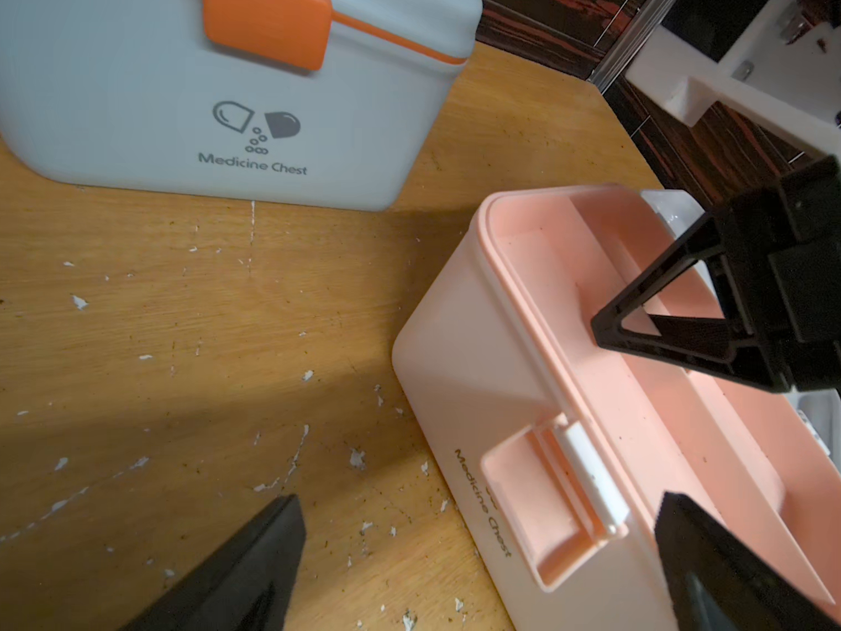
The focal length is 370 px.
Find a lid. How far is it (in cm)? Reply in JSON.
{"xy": [270, 11], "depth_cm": 15.1}
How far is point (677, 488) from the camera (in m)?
0.190
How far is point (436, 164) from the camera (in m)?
0.368
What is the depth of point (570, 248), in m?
0.211
